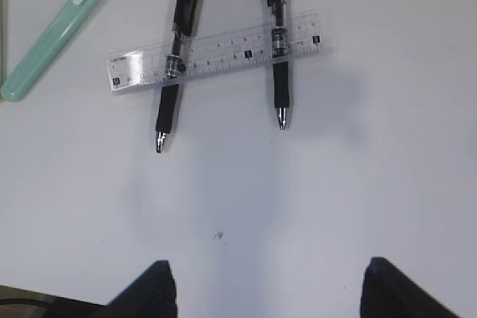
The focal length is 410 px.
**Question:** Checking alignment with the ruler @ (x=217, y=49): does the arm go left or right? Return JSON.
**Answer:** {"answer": "left"}

